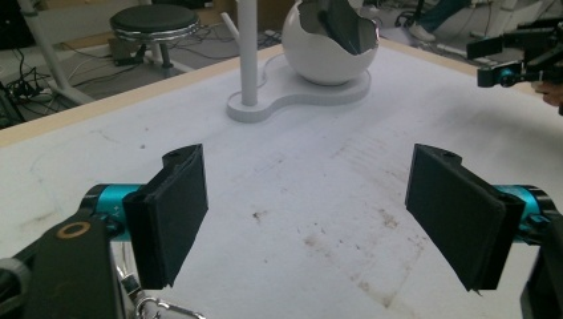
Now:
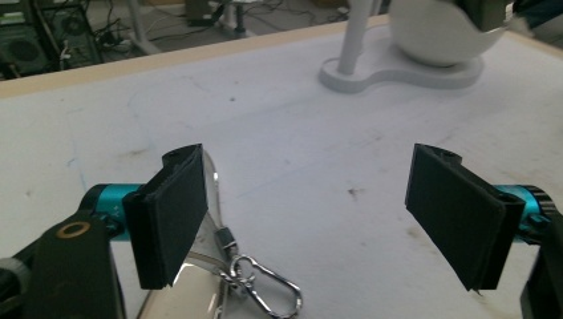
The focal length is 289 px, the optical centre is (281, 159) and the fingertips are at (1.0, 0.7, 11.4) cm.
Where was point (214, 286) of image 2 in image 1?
out of view
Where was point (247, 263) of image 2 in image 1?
[152, 304]
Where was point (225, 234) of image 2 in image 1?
[130, 281]
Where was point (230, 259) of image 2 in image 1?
[136, 303]
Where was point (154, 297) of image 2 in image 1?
out of view
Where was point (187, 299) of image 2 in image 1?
out of view
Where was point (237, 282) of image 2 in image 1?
out of view
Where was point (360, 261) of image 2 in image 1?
[262, 277]
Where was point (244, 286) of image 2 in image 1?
out of view
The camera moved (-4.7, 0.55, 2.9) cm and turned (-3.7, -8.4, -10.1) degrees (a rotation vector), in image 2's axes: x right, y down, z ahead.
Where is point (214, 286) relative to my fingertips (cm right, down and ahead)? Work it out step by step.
Same point in image 1: out of view, so can't triangulate
Depth ≈ 15.4 cm
Right of the camera = (x - centre x) × depth / focal length = (214 - 281) × 15.4 / 289 = -3.6 cm
Down from the camera = (y - centre y) × depth / focal length = (286 - 159) × 15.4 / 289 = 6.8 cm
Offset = (right, down, depth) - fingertips = (-3.6, 6.8, 15.4) - (1.0, 0.7, 11.4) = (-4.6, 6.1, 4.0) cm
Between the fingers? no
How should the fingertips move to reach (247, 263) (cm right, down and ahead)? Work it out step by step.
Same point in image 1: (152, 304)
Lens distortion: small
With the camera's turn undone = (152, 304) rotated by (3.7, 8.4, 10.1) degrees = (183, 255)
Parallax in x = 183 - 247 = -64 px
Pixels from centre = 183 - 281 = -98 px
Depth = (focal length × move right - pixels from centre × move ahead) / parallax = (289 × (-4.7) - (-98) × 2.9) / (-64) = (-1358.3 - (-284.2)) / (-64) = -1074.1 / (-64) = 16.8 cm
Right of the camera = (x - centre x) × depth / focal length = (247 - 281) × 16.8 / 289 = -2.0 cm
Down from the camera = (y - centre y) × depth / focal length = (263 - 159) × 16.8 / 289 = 6.0 cm
Offset = (right, down, depth) - fingertips = (-2.0, 6.0, 16.8) - (1.0, 0.7, 11.4) = (-3.0, 5.3, 5.4) cm
Between the fingers? no
